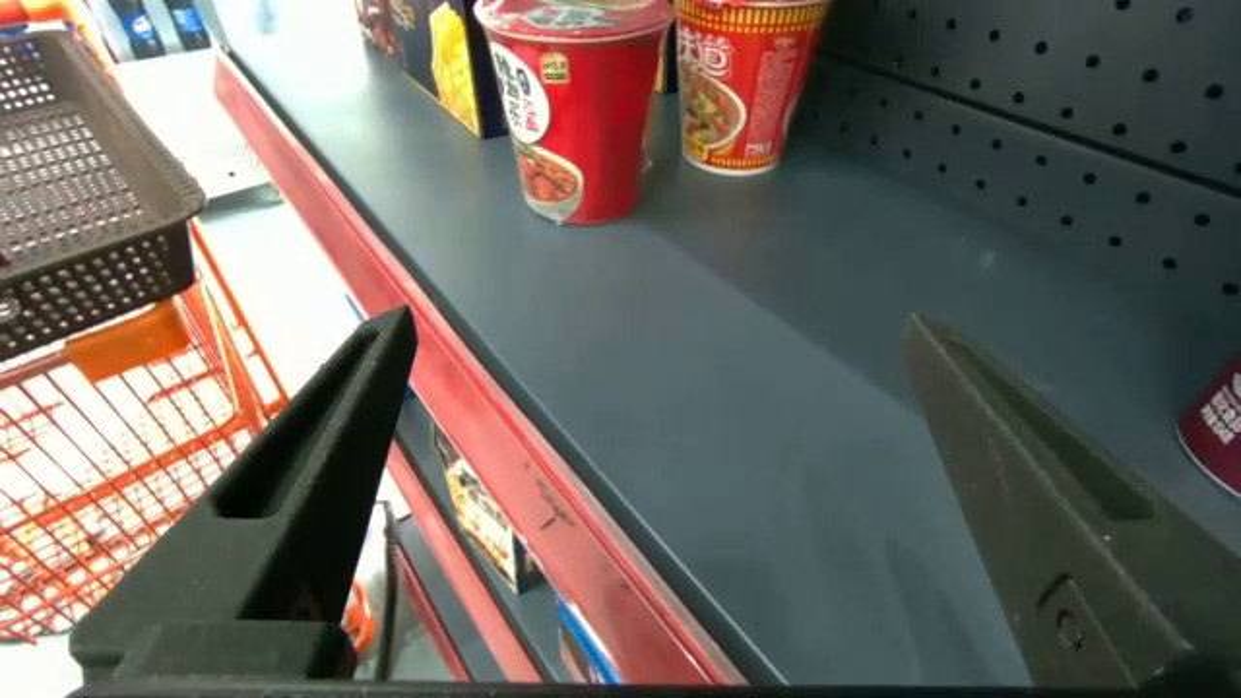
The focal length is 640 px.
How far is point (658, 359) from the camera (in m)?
0.300
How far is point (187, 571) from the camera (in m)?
0.069
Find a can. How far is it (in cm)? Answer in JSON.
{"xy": [747, 41], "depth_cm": 37.6}
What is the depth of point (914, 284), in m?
0.342
